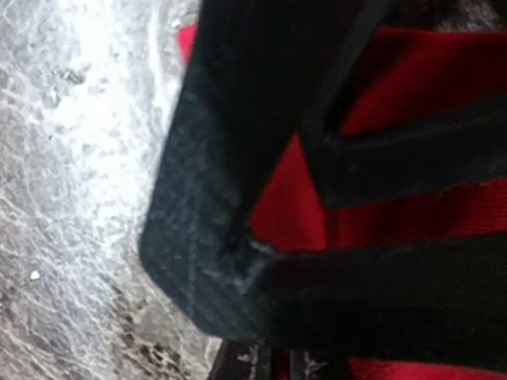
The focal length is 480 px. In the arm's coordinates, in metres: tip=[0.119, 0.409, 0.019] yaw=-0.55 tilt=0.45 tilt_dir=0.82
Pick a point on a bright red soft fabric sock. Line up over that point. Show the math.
Bright red soft fabric sock: at (413, 75)
Spot straight below the gripper: (276, 300)
Error right in the image: about 0.023 m
Error up in the image: about 0.043 m
Image right, in the arm's axes = (cos(yaw), sin(yaw)) = (cos(-0.55), sin(-0.55)) = (0.853, -0.523)
Image up, in the arm's axes = (-sin(yaw), cos(yaw)) = (0.523, 0.853)
Move = error right * image right + error up * image up = 0.023 * (0.853, -0.523) + 0.043 * (0.523, 0.853) = (0.042, 0.025) m
New position = tip + move = (0.119, 0.409) + (0.042, 0.025) = (0.161, 0.434) m
Length of the move = sqrt(0.042^2 + 0.025^2) = 0.049 m
Already lined up (within 0.02 m)? 0.049 >= 0.02, so no
